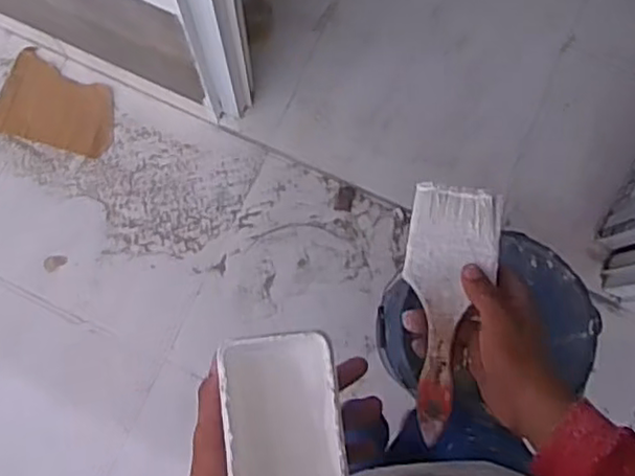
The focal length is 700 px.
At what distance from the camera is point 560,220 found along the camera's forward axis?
1.465 metres

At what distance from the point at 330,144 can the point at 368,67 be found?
188mm

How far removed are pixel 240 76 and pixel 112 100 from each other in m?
0.420

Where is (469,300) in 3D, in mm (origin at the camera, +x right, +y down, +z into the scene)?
(123, 49, 584)

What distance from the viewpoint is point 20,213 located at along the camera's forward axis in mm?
1479

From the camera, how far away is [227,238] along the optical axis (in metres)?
1.487

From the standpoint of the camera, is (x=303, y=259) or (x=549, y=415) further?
(x=303, y=259)

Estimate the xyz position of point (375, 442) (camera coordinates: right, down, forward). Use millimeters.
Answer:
(62, 224, 801)

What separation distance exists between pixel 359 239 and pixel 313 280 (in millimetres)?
132

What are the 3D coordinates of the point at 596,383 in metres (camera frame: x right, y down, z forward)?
(0.546, 0.280, 1.433)

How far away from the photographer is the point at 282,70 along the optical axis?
4.908 feet

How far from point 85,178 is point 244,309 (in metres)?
0.450

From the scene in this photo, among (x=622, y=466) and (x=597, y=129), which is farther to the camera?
(x=597, y=129)

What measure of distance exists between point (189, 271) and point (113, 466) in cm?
42.1

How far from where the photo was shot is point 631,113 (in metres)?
1.488

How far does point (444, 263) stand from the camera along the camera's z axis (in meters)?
0.597

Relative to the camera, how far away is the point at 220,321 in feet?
4.825

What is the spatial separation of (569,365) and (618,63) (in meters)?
0.754

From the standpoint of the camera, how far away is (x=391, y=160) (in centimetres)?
149.4

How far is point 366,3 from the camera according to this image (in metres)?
1.501

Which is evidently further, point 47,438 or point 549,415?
point 47,438
